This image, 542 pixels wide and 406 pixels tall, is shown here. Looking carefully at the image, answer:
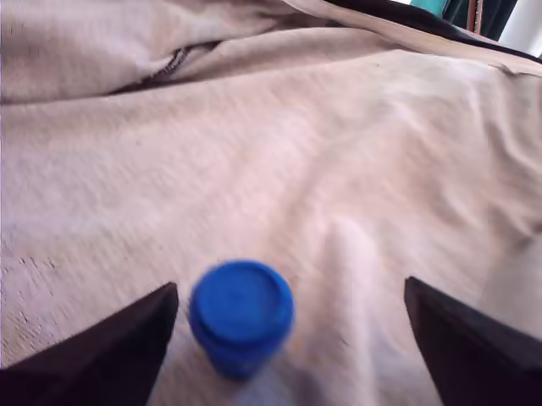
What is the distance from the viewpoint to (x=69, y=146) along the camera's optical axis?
0.230 meters

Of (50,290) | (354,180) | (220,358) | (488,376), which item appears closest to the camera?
(488,376)

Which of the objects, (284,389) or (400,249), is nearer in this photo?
(284,389)

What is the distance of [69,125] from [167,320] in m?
0.171

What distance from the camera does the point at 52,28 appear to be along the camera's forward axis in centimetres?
24.3

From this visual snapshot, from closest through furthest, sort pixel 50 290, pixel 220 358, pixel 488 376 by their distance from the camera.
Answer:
1. pixel 488 376
2. pixel 220 358
3. pixel 50 290

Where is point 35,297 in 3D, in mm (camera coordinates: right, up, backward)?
(-101, -41, -163)

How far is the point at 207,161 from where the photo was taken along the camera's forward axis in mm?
234

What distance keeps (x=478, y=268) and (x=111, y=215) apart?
191 mm

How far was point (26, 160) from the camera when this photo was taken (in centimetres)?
21.9

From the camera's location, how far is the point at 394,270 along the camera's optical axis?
19.4 cm

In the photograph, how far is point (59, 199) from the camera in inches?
7.98

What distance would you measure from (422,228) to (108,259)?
0.533 feet

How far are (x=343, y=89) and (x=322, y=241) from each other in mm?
140

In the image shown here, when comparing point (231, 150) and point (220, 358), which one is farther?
point (231, 150)

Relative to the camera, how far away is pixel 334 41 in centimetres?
32.0

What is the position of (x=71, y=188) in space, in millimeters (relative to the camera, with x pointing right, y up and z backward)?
(-110, 7, -209)

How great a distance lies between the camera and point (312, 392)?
14.9 centimetres

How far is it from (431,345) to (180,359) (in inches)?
3.76

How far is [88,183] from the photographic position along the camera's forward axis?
213mm

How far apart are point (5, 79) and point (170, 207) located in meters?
0.138

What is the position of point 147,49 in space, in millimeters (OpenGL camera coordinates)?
(-89, 108, -273)

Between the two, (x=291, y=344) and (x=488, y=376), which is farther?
(x=291, y=344)
